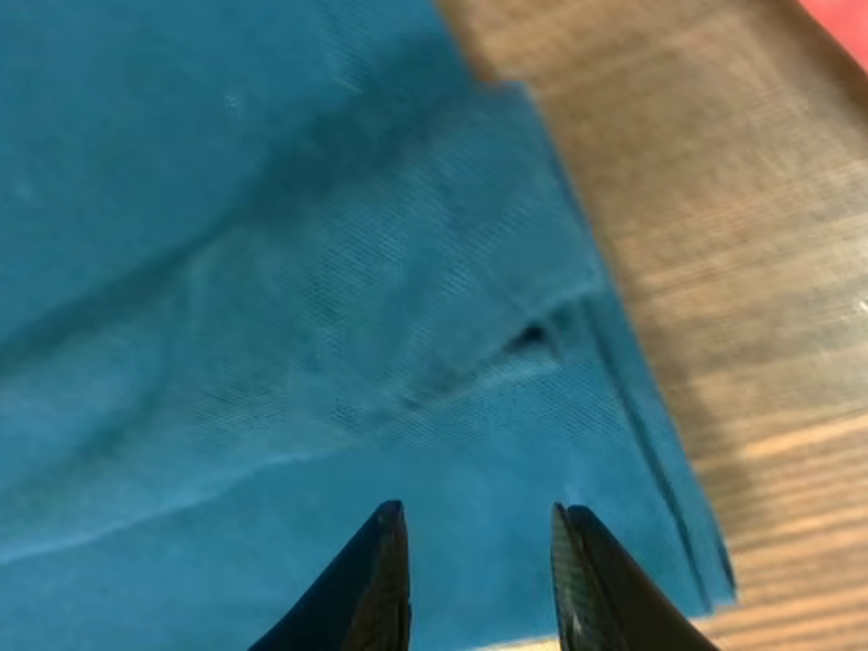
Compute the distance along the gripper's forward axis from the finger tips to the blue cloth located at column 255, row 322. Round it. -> 2 inches
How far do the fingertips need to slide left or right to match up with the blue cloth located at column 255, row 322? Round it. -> left by 2 inches
